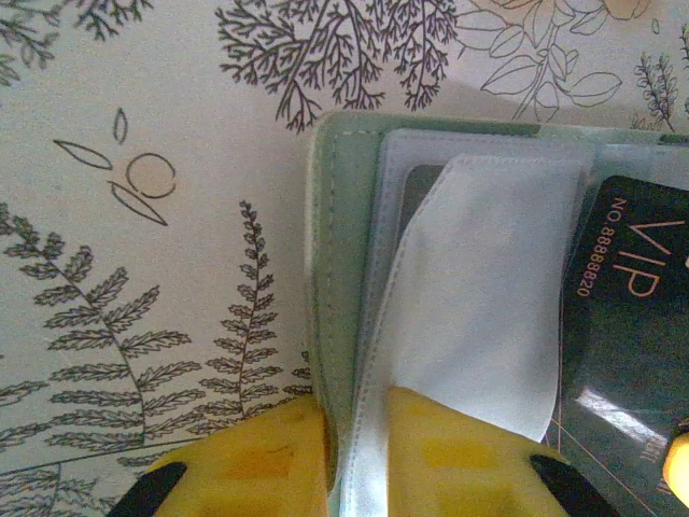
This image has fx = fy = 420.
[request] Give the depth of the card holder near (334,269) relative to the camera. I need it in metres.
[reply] Somewhere near 0.085 m.
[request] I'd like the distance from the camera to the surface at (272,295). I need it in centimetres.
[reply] 8.3 cm or so.
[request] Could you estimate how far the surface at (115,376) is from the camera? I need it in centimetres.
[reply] Maybe 7.4 cm.
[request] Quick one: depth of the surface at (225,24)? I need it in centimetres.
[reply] Somewhere near 6.7 cm.
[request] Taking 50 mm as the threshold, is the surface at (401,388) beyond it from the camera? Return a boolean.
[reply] True
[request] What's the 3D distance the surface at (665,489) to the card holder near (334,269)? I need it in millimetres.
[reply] About 108 mm apart.
